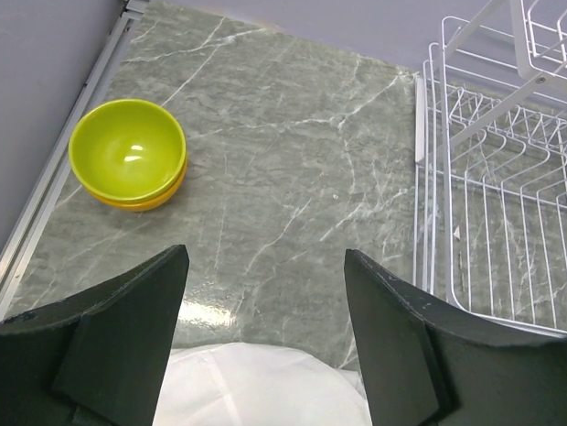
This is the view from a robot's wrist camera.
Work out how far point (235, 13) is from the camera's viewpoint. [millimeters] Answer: 565 millimeters.
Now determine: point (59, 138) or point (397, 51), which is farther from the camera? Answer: Point (397, 51).
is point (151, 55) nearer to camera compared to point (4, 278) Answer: No.
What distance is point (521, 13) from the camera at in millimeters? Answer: 353 millimeters.
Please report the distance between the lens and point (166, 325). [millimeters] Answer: 125 millimeters.
